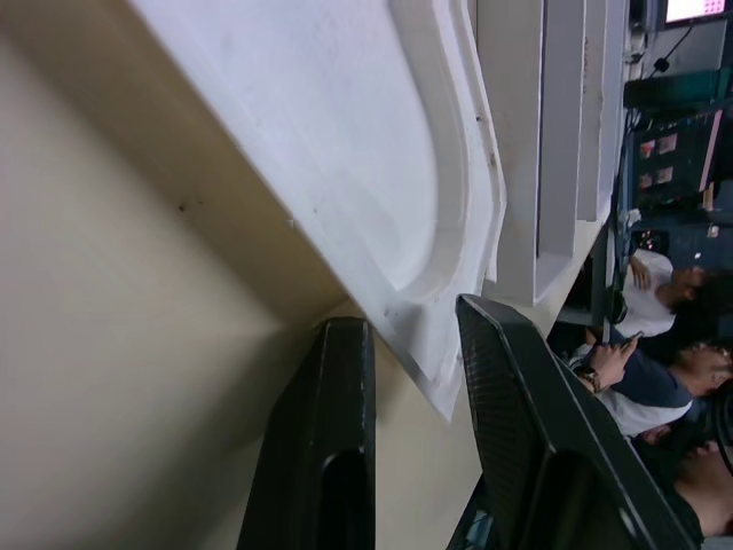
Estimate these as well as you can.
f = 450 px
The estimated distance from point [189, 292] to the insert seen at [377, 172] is 5.2 cm.
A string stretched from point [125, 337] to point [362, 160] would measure 5.9 cm.
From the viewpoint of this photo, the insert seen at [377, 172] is 10.4 cm away.
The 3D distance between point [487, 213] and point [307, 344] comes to 8.0 cm.
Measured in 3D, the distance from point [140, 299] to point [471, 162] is 9.6 cm.
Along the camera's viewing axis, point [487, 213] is 14.3 cm out.
